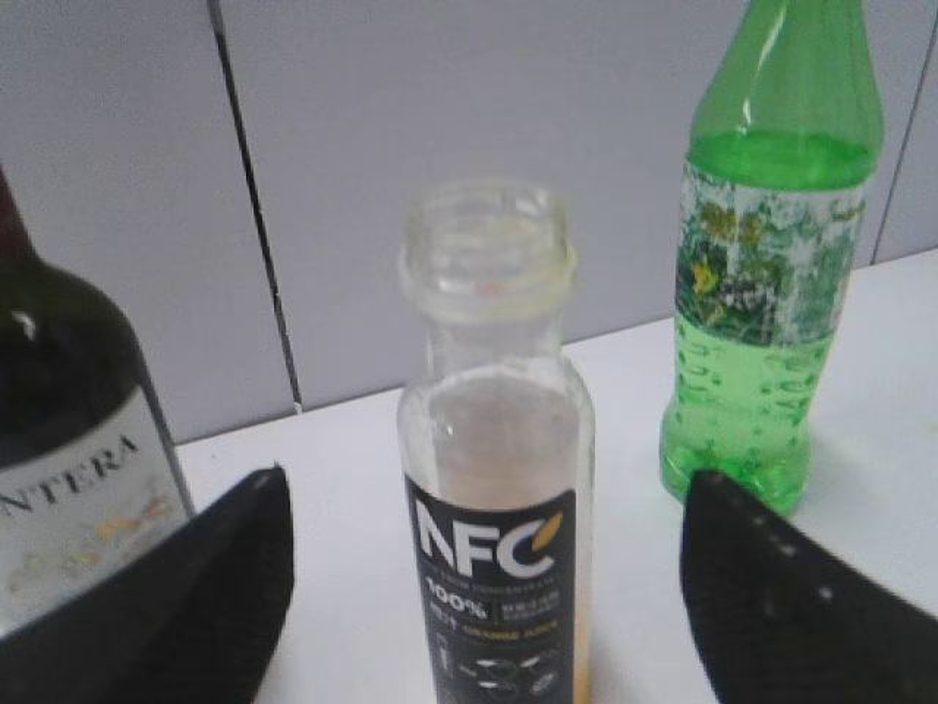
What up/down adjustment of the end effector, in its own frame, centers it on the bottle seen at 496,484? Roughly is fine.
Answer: Down 2 cm
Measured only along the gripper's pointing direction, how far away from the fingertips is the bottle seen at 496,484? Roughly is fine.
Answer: 5 cm
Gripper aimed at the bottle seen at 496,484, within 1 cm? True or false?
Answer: False
